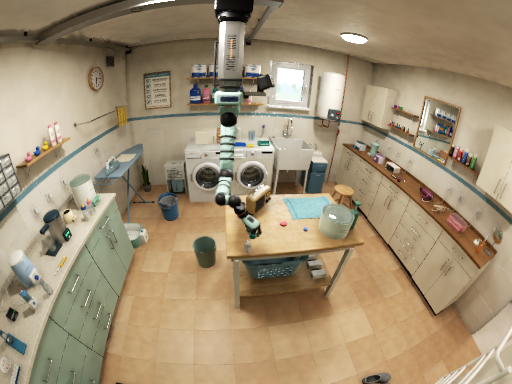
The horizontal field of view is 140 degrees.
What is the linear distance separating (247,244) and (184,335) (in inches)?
41.57

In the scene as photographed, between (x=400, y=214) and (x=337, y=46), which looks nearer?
(x=400, y=214)

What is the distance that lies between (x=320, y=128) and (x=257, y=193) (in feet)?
7.737

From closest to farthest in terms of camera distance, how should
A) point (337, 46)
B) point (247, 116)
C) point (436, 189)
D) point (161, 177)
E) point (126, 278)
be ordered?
point (126, 278) → point (436, 189) → point (337, 46) → point (247, 116) → point (161, 177)

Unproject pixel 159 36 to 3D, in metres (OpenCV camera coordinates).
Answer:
(-1.242, -2.002, 1.971)

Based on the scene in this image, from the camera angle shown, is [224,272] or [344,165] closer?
[224,272]

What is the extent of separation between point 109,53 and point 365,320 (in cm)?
427.6

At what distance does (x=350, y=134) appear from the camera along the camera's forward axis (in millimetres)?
3489

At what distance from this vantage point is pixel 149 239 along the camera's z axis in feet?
7.687

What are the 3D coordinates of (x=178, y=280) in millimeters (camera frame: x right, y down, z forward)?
(-786, 897, 1895)

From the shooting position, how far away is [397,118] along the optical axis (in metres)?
2.554

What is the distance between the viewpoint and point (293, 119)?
10.623 feet

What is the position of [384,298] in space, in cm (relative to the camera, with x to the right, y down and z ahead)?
(136.6, 113.3, 173.4)

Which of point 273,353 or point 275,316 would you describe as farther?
point 275,316

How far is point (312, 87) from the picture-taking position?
2.986 m

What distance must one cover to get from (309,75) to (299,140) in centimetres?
109.9

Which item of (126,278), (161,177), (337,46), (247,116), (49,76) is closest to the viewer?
(49,76)

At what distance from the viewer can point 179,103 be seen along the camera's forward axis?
2858mm

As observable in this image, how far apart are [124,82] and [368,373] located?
4546 millimetres

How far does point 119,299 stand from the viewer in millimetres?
1566

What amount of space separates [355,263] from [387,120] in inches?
86.14

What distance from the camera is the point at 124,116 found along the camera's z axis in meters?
2.296

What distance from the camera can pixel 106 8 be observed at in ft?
2.332
